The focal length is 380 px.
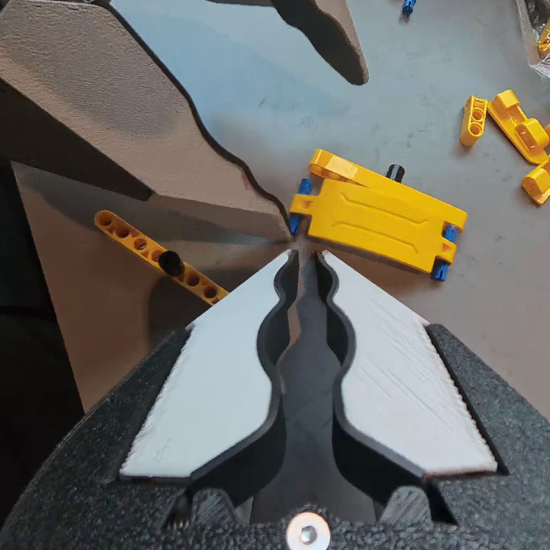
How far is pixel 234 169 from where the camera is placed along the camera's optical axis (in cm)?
11.4

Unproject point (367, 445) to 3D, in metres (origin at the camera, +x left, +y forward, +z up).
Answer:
(-0.017, 0.065, -0.031)

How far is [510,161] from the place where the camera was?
172mm

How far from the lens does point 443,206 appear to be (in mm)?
156

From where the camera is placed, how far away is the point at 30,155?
0.084m

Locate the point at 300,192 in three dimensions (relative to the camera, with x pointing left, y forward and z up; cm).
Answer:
(-1.2, 16.1, 3.4)

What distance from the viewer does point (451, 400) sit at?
7.2 cm

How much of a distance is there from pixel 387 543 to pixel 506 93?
0.652 ft

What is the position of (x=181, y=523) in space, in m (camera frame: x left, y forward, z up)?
(0.014, 0.060, -0.040)

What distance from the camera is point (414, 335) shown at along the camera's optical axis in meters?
0.091

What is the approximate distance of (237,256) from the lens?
0.156 meters

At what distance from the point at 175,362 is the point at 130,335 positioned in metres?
0.068

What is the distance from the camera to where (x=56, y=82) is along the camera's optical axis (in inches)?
3.26

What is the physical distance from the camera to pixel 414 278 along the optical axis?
6.12 inches
